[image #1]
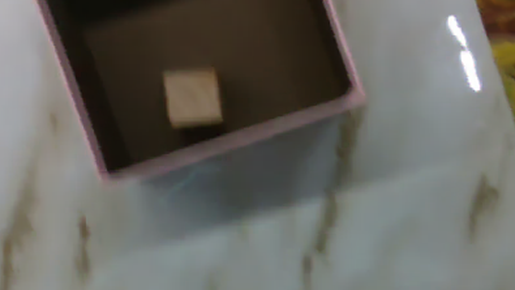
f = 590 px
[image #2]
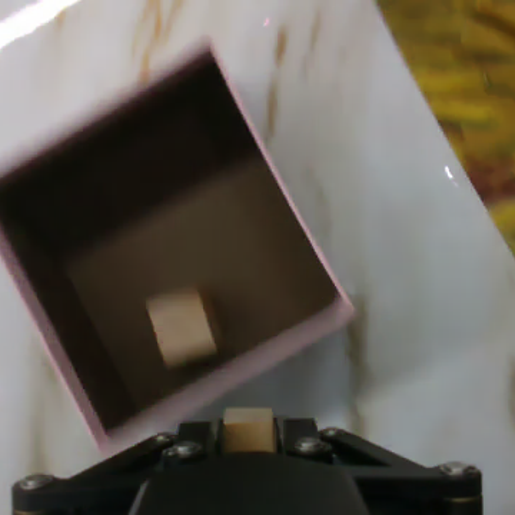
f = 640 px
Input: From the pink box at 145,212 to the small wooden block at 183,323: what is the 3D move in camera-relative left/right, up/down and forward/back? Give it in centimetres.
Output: 2.7 centimeters right, 6.3 centimeters down, 3.4 centimeters back
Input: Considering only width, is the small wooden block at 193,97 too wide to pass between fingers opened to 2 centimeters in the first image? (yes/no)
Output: yes
